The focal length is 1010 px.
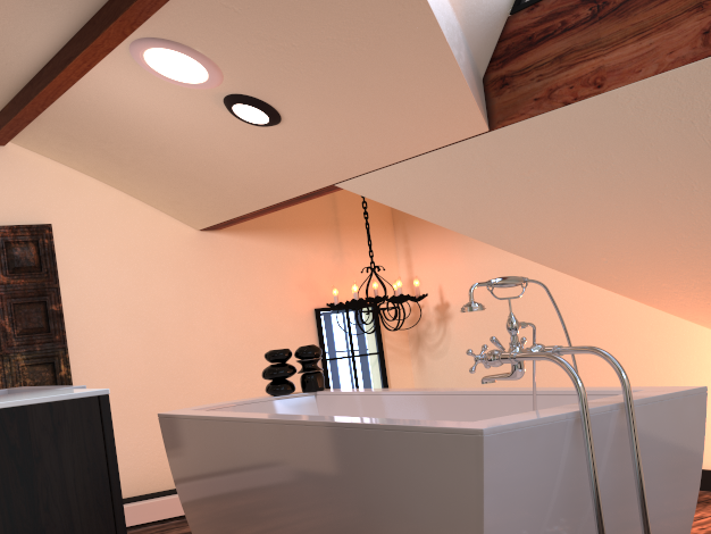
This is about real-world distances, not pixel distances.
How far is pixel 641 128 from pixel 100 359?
330cm

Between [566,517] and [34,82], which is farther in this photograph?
[34,82]

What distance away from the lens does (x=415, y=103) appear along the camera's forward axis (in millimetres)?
3585

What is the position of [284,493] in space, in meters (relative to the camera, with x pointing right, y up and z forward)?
(-0.23, -0.73, 3.21)

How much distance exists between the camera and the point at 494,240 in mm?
4019

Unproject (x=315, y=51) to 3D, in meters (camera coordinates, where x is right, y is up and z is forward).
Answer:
(-0.14, 0.73, 3.47)

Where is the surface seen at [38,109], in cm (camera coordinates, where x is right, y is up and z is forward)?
(-142, 70, 457)

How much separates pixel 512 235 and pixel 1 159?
9.18ft

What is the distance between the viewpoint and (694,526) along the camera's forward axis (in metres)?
3.86

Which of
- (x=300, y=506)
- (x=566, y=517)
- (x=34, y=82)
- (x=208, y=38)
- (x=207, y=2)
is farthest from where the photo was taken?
(x=34, y=82)

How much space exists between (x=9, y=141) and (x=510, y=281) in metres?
3.30

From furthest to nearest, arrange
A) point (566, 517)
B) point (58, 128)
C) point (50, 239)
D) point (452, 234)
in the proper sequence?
point (452, 234), point (50, 239), point (58, 128), point (566, 517)

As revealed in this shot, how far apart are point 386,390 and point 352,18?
1480mm

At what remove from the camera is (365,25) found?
10.6 feet

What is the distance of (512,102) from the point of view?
137 inches

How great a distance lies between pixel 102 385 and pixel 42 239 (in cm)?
83

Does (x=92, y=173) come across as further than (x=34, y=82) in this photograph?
Yes

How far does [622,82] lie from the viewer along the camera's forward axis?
3.06 metres

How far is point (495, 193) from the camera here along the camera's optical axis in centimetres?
381

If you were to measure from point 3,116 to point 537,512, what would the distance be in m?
3.43

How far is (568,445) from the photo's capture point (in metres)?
2.47

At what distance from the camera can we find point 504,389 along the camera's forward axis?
3386 mm
